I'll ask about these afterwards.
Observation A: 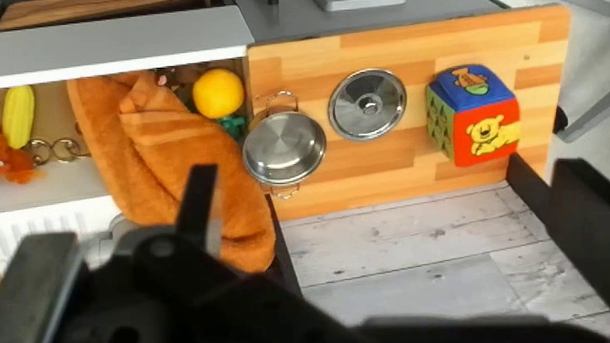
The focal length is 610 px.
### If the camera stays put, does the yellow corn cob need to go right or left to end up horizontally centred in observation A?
Right

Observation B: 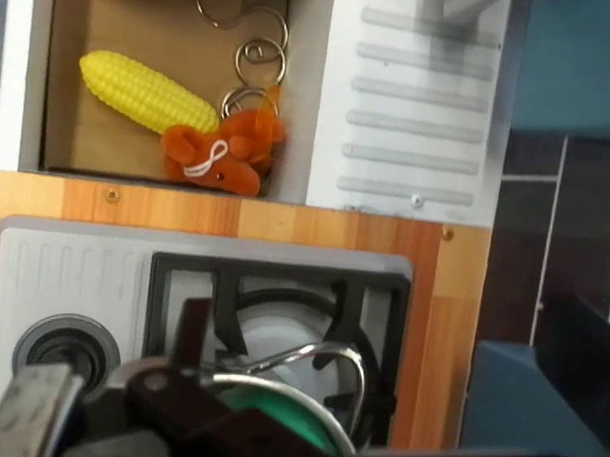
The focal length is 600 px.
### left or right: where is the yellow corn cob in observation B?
Left

